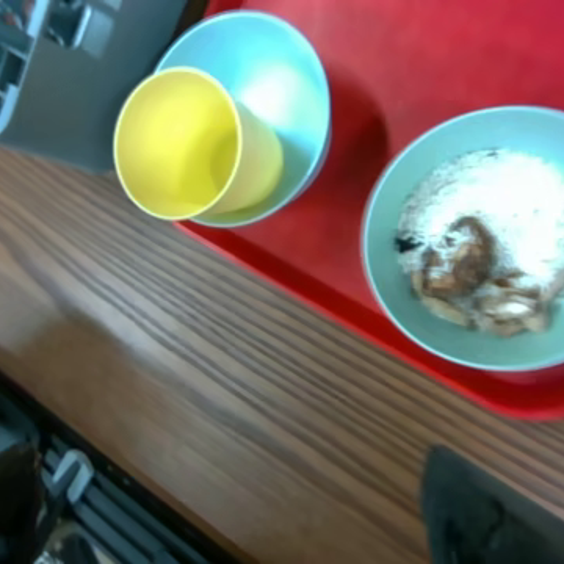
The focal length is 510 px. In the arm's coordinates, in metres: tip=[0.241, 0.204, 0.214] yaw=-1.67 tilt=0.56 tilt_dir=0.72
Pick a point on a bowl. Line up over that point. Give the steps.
Bowl: pixel (542, 132)
Spot straight below the gripper: (389, 321)
Error right in the image ~ 0.071 m
Error up in the image ~ 0.095 m
Image right, in the arm's axes = (cos(yaw), sin(yaw)) = (cos(-1.67), sin(-1.67)) = (-0.099, -0.995)
Image up, in the arm's axes = (-sin(yaw), cos(yaw)) = (0.995, -0.099)
Move = error right * image right + error up * image up = 0.071 * (-0.099, -0.995) + 0.095 * (0.995, -0.099) = (0.087, -0.080) m
Target = tip + move = (0.241, 0.204) + (0.087, -0.080) = (0.328, 0.124) m
Distance to move = sqrt(0.087**2 + (-0.080)**2) = 0.118 m
Lined up already (within 0.02 m)? 0.118 >= 0.02, so no
